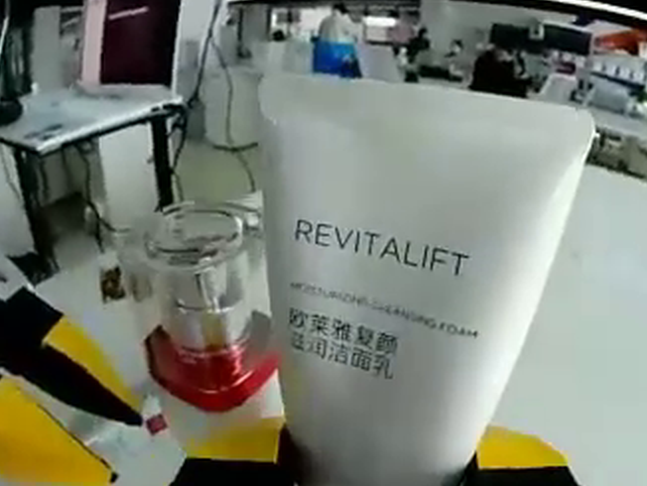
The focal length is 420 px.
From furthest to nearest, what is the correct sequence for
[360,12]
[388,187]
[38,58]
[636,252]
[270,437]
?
[360,12]
[38,58]
[636,252]
[270,437]
[388,187]

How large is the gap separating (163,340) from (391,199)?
0.091 metres

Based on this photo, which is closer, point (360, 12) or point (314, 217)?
point (314, 217)

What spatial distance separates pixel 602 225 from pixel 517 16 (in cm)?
442.4

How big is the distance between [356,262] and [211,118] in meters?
3.702

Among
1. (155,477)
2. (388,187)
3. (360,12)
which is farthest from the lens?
(360,12)

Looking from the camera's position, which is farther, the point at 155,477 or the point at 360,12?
the point at 360,12

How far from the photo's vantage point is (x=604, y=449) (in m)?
0.202

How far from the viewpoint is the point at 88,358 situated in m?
0.138

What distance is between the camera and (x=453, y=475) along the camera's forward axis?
0.080m

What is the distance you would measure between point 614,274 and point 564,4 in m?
4.702

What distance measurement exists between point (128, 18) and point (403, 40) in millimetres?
4368

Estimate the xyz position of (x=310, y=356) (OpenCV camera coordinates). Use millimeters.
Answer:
(-3, 21, 77)

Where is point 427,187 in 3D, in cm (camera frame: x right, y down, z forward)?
(1.5, -0.8, 6.0)

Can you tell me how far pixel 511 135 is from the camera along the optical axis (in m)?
0.054

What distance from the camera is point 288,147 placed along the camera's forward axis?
6.6 cm

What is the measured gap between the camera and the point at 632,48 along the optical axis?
328.8 centimetres

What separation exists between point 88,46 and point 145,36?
0.220 m

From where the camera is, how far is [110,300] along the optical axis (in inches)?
14.03

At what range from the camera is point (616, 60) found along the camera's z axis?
342.3cm

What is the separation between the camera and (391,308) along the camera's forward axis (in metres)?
0.067

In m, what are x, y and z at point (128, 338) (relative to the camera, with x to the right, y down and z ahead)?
(-0.162, 0.077, 0.312)

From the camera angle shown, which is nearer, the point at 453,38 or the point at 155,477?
the point at 155,477
